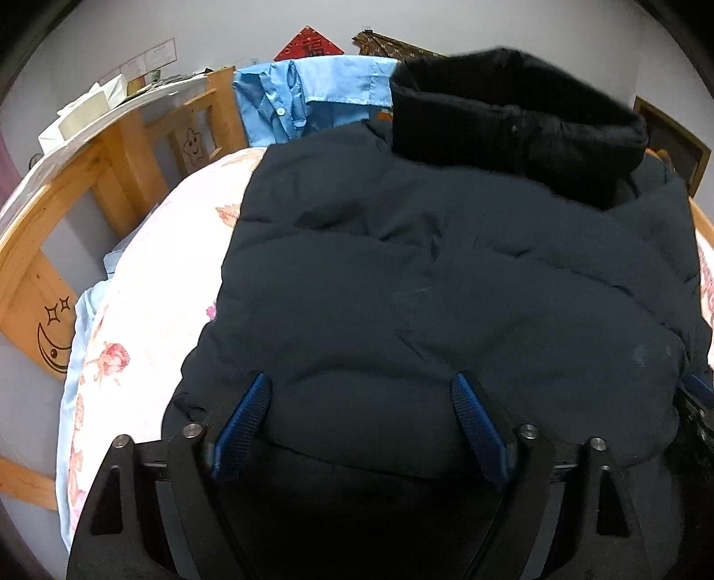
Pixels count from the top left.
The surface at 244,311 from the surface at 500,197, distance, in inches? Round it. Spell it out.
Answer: Six inches
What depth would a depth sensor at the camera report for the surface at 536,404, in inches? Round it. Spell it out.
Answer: Four inches
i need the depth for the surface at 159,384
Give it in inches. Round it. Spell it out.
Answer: Five inches
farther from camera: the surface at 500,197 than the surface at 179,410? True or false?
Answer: True
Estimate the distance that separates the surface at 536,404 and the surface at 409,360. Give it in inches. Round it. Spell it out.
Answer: Two inches
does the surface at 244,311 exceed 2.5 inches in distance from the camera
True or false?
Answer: True
